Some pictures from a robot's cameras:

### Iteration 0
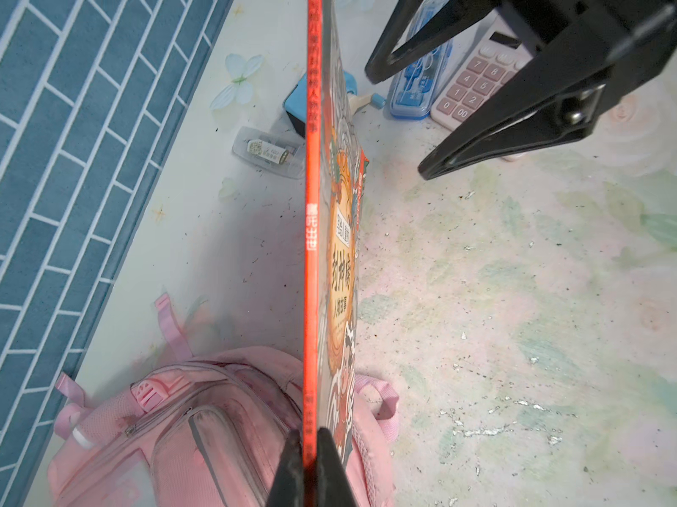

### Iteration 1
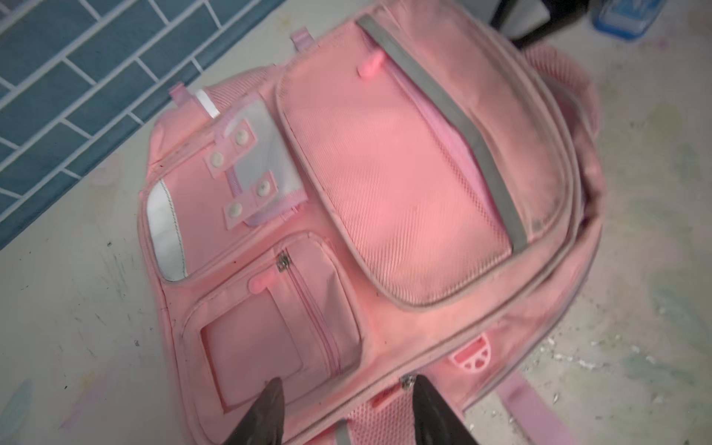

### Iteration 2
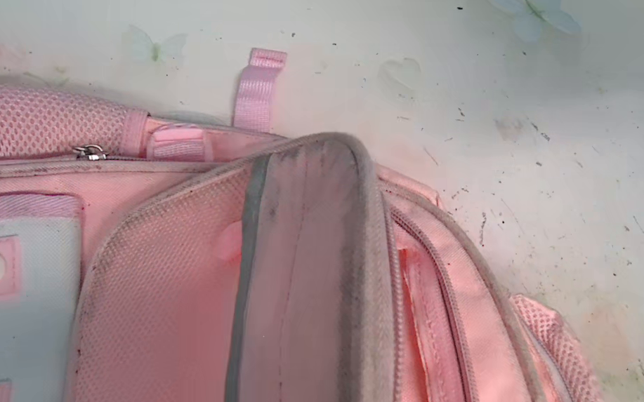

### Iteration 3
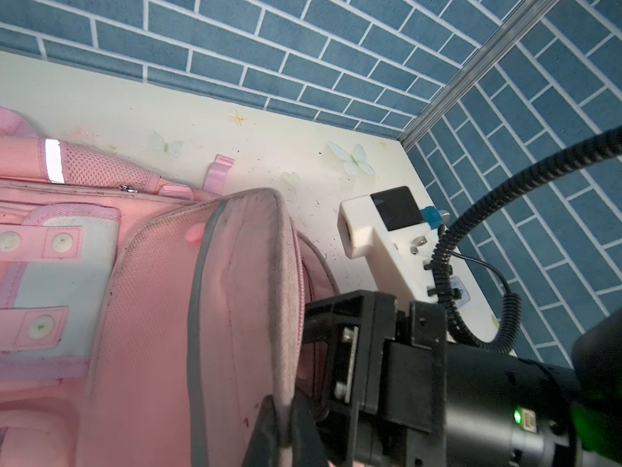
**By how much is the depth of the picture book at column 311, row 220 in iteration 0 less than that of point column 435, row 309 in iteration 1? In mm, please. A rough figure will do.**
82 millimeters

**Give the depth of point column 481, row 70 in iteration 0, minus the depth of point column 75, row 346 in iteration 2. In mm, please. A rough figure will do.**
163 millimeters

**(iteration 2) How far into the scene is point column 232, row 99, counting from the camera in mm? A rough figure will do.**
368 millimeters

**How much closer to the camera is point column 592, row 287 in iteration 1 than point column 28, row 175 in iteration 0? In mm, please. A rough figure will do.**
117 millimeters

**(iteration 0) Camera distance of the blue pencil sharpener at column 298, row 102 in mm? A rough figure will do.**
374 millimeters

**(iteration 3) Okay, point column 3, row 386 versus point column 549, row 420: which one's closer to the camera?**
point column 549, row 420

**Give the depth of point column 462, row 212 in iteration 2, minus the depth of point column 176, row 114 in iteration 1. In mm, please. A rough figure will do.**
85 millimeters

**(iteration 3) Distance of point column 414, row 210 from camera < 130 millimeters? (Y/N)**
N

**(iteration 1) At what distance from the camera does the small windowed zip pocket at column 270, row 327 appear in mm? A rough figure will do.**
195 millimeters

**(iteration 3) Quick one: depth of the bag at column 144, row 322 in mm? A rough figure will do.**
178 millimeters

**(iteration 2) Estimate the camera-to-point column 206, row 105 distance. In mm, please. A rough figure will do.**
361 millimeters

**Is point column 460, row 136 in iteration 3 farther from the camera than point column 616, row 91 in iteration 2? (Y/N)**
Y

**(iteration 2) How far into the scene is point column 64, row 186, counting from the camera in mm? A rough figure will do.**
247 millimeters

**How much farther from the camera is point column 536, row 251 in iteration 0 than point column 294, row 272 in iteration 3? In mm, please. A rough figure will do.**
201 millimeters

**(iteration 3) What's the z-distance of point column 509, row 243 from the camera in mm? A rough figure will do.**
615 millimeters

